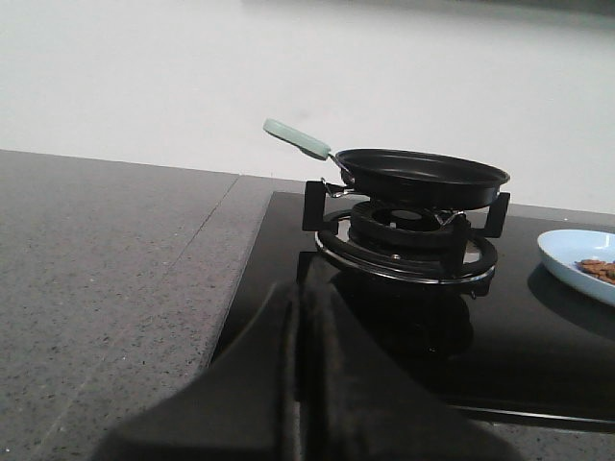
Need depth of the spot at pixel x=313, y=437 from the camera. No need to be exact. 3 inches.
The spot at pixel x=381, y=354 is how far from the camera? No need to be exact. 3 inches.
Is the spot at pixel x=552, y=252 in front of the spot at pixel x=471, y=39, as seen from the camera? Yes.
